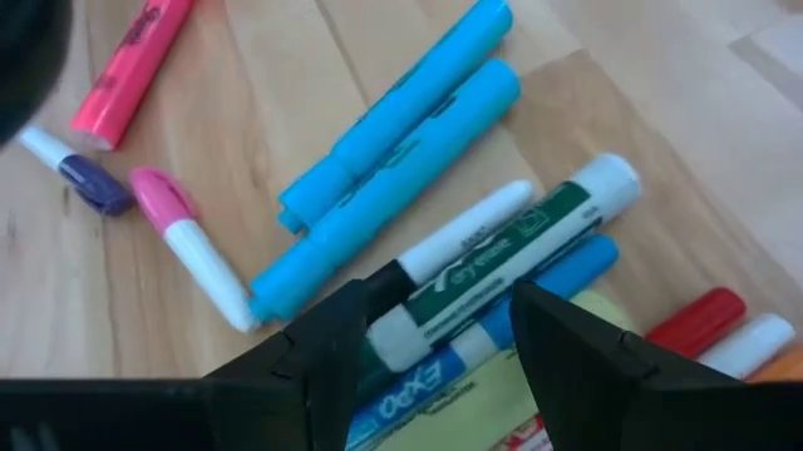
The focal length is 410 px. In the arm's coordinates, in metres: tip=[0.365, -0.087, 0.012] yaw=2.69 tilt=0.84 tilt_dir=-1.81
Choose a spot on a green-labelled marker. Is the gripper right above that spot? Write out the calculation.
Green-labelled marker: at (427, 307)
Where the gripper would land: (446, 307)
Gap right in the image ≈ -0.005 m
Gap up in the image ≈ 0.001 m
Image right, in the arm's axes = (cos(yaw), sin(yaw)) = (cos(2.69), sin(2.69)) = (-0.900, 0.436)
Image up, in the arm's axes = (-sin(yaw), cos(yaw)) = (-0.436, -0.900)
Move = gap right · image right + gap up · image up = -0.005 · (-0.900, 0.436) + 0.001 · (-0.436, -0.900) = (0.004, -0.003) m
Goal = tip + move = (0.365, -0.087) + (0.004, -0.003) = (0.369, -0.090) m
Distance to move = √(0.004² + (-0.003)²) = 0.005 m
Lined up (within 0.02 m)? 0.005 < 0.02, so yes
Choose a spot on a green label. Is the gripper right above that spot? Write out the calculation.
Green label: at (521, 251)
Where the gripper would land: (446, 307)
Gap right in the image ≈ 0.023 m
Gap up in the image ≈ 0.016 m
Image right, in the arm's axes = (cos(yaw), sin(yaw)) = (cos(2.69), sin(2.69)) = (-0.900, 0.436)
Image up, in the arm's axes = (-sin(yaw), cos(yaw)) = (-0.436, -0.900)
Move = gap right · image right + gap up · image up = 0.023 · (-0.900, 0.436) + 0.016 · (-0.436, -0.900) = (-0.028, -0.004) m
Goal = tip + move = (0.365, -0.087) + (-0.028, -0.004) = (0.337, -0.091) m
Distance to move = √((-0.028)² + (-0.004)²) = 0.028 m
Lined up (within 0.02 m)? 0.028 ≥ 0.02, so no
